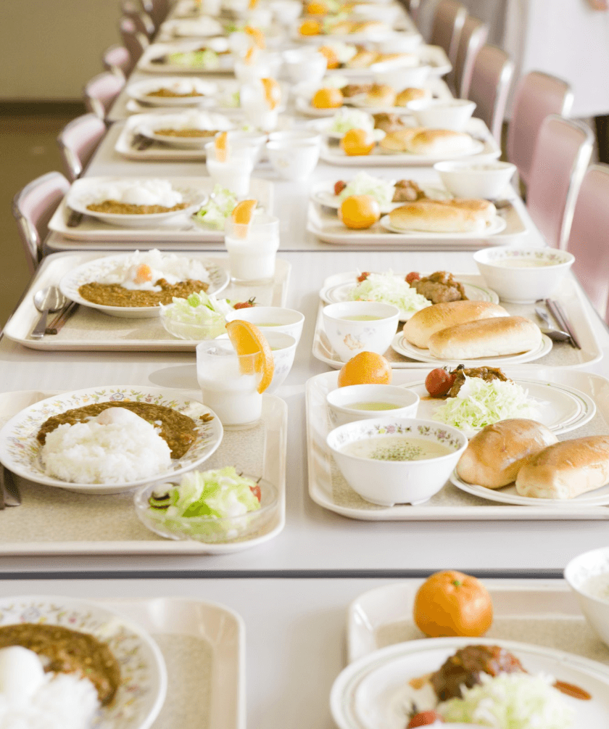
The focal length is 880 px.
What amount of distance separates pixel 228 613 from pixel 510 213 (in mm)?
1526

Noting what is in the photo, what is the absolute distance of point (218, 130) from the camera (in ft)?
9.13

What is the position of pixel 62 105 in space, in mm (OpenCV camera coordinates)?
(-2086, -2233, 7621)

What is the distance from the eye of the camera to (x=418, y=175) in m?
2.50

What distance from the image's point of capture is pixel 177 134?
273 centimetres

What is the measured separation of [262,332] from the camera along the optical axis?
4.37 ft

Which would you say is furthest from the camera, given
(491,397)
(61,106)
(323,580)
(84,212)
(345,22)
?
(61,106)

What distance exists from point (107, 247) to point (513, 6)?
514 centimetres

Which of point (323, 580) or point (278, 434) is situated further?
point (278, 434)

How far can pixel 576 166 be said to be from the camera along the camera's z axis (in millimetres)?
2477

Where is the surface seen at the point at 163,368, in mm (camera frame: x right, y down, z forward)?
(-226, 7, 1416)

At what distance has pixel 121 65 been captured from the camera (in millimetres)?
4164

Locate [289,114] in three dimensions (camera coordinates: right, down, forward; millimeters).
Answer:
(-54, -905, 3205)

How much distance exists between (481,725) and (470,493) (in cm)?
43

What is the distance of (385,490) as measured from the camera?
1.00 m

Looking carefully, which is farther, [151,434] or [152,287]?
[152,287]

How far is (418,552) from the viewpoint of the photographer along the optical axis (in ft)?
3.18

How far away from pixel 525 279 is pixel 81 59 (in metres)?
6.81

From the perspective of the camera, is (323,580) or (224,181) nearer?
(323,580)

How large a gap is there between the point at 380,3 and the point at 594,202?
12.4ft

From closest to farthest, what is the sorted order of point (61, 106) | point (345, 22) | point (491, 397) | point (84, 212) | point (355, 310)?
point (491, 397)
point (355, 310)
point (84, 212)
point (345, 22)
point (61, 106)

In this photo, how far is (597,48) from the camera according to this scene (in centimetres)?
597

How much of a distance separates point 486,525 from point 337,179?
160 centimetres
